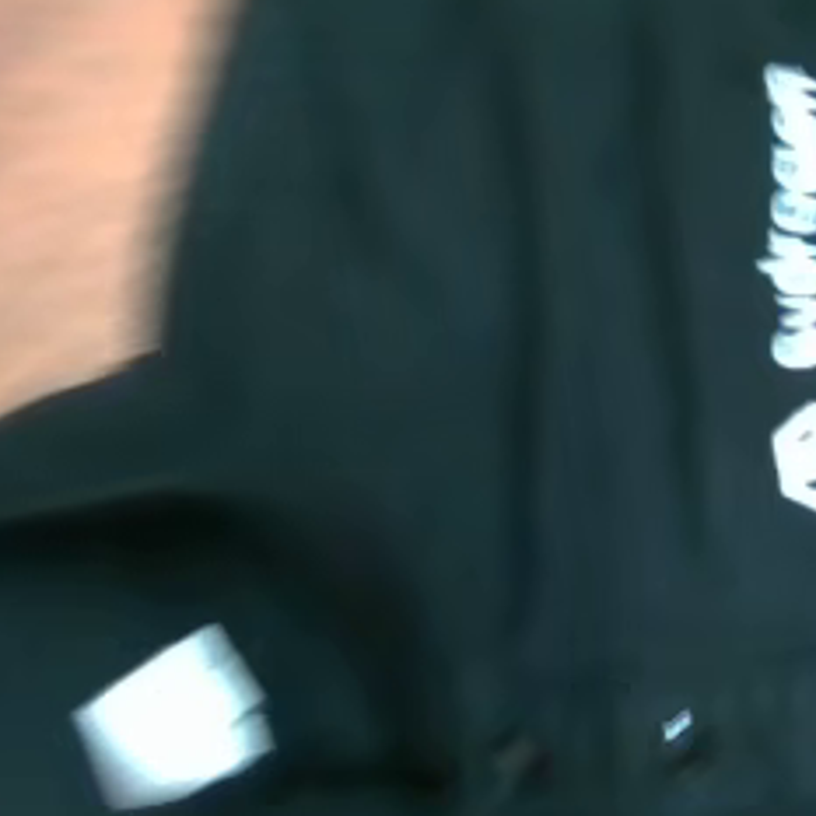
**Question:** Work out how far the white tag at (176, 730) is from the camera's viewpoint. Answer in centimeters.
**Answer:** about 23.4 cm

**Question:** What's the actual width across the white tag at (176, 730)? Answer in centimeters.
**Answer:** about 2.8 cm

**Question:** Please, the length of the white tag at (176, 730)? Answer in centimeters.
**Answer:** about 3.9 cm

